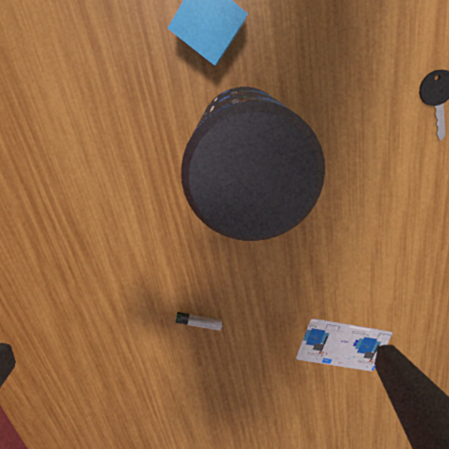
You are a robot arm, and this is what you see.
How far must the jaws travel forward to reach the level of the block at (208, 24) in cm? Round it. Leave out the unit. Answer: 16
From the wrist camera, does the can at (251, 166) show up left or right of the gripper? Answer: right
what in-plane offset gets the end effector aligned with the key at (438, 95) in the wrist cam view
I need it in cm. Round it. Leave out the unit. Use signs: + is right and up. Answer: (16, 6)
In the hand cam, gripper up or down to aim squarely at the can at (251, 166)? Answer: up
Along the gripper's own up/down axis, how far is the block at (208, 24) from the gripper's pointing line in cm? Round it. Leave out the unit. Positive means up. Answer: 11
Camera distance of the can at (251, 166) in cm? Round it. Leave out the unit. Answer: 15
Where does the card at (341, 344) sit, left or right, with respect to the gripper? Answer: right
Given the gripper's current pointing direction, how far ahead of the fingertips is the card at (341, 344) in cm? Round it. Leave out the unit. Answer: 20
